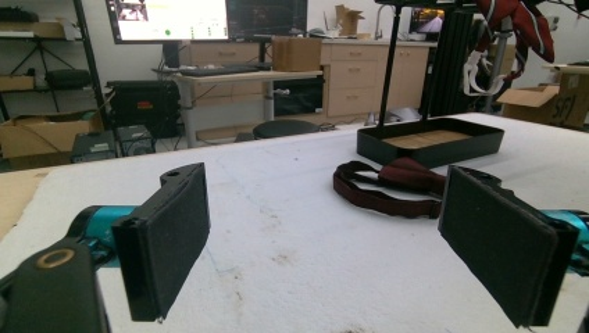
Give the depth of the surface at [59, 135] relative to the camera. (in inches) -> 74.6 in
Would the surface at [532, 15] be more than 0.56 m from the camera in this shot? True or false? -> False
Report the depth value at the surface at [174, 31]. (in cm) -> 152.5 cm
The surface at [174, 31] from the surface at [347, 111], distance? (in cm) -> 199.9 cm
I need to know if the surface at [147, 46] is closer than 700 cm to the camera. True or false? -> True
